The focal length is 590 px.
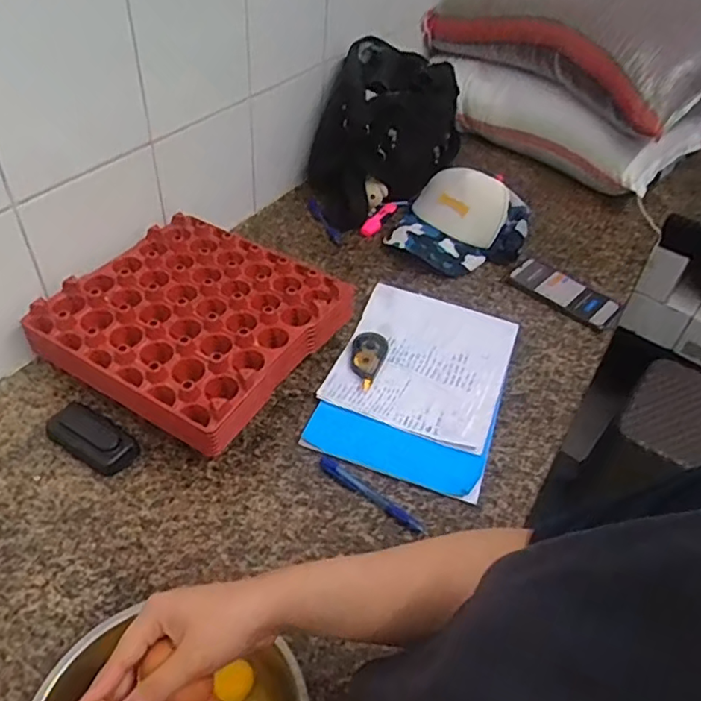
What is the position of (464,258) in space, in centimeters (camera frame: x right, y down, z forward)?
(18.6, -15.1, 97.0)

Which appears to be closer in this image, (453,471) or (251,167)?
(453,471)

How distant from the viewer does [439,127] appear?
1.04 meters

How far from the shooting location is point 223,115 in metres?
0.92

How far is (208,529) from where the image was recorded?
61.1cm

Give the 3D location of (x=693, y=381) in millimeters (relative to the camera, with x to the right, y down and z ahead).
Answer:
(722, 65, 1244)

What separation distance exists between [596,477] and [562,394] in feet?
2.28

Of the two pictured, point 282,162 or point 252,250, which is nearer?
point 252,250

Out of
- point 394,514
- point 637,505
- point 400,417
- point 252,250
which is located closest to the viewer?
point 394,514

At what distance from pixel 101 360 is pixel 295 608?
15.24 inches

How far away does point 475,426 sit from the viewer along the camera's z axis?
0.72 meters

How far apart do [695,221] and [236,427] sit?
3.481 feet

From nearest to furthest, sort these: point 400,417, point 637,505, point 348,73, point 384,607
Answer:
1. point 384,607
2. point 400,417
3. point 348,73
4. point 637,505

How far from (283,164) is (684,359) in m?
0.96

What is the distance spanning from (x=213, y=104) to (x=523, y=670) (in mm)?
881

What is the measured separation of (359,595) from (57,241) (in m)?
0.98

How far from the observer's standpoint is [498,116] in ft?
4.28

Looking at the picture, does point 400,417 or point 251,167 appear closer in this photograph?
point 400,417

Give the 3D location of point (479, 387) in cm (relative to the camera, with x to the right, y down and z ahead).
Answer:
(16.6, 4.8, 76.2)

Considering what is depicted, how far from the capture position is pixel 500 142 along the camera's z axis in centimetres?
130.3

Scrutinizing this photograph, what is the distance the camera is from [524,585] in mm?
299

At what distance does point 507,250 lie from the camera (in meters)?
0.98

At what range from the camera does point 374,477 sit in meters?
0.67
